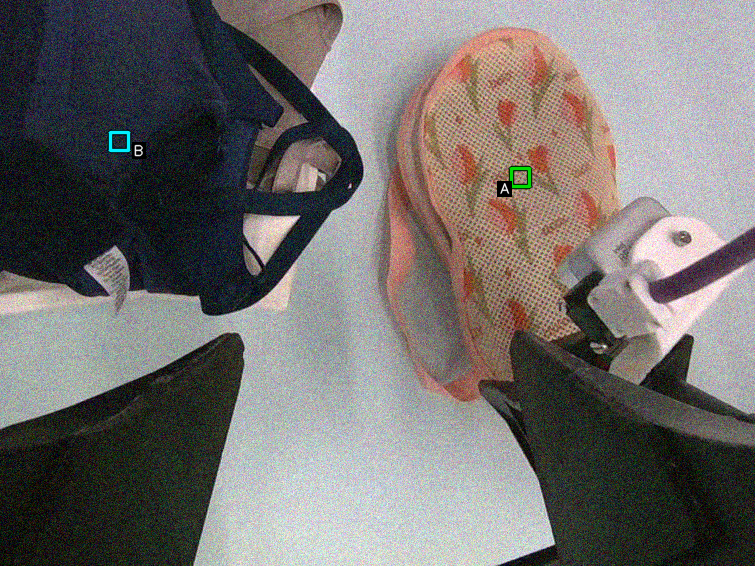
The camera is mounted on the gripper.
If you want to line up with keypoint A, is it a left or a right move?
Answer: Looks like right.
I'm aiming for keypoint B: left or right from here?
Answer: Left.
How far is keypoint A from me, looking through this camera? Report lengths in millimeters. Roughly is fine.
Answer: The camera is 377 millimetres from keypoint A.
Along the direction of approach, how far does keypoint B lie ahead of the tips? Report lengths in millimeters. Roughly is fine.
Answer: 78 millimetres along the approach axis.
